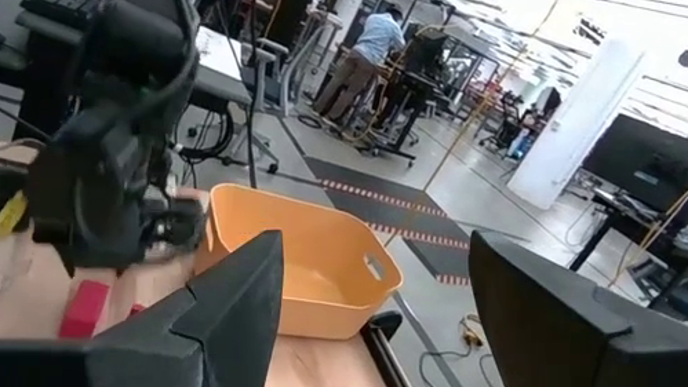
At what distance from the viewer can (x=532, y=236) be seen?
196.12 inches

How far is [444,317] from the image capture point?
2.754m

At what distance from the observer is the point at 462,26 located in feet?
18.101

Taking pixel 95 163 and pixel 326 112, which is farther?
pixel 326 112

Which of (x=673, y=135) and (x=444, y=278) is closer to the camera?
(x=673, y=135)

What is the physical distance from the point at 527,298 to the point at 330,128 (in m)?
5.130

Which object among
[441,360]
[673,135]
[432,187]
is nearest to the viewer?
[441,360]

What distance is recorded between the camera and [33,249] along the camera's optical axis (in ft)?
1.731

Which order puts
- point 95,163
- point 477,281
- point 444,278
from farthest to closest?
point 444,278 → point 95,163 → point 477,281

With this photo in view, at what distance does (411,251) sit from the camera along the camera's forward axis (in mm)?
3393

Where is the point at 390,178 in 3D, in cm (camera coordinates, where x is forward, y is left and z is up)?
(475.9, -49.5, 16.4)

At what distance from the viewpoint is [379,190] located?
4263mm

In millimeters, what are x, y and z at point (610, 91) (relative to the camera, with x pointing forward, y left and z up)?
(4681, -2791, 1072)

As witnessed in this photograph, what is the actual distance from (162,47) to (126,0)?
4.7cm

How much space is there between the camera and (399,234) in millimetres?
3574

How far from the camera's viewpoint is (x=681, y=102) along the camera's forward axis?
435.6 cm

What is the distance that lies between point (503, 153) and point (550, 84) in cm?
100.7

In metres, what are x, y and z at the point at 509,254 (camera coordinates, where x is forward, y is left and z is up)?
(0.089, -0.032, -0.012)

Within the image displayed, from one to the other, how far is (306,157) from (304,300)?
357.3cm

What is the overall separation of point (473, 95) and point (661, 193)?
3335mm

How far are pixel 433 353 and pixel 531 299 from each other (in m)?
2.477

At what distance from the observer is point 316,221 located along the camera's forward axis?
28.84 inches

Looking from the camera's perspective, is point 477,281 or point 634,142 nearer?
point 477,281
